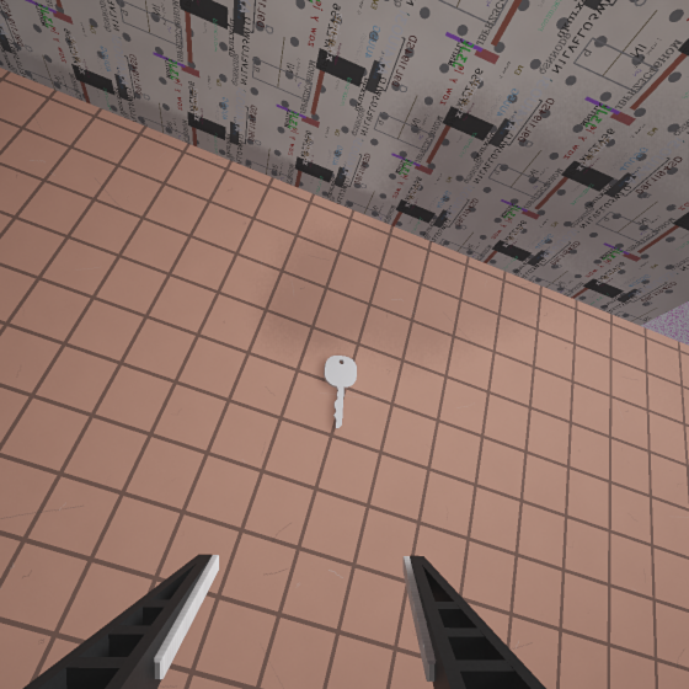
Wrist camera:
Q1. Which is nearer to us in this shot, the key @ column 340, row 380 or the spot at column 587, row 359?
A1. the key @ column 340, row 380

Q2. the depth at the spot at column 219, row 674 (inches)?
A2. approx. 10.9 in

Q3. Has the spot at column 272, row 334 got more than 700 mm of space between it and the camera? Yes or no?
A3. no

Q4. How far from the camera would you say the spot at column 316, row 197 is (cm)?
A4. approx. 43.6 cm

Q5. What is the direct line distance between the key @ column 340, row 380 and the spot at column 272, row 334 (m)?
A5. approx. 0.067 m

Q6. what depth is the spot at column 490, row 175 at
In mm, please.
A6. approx. 757 mm

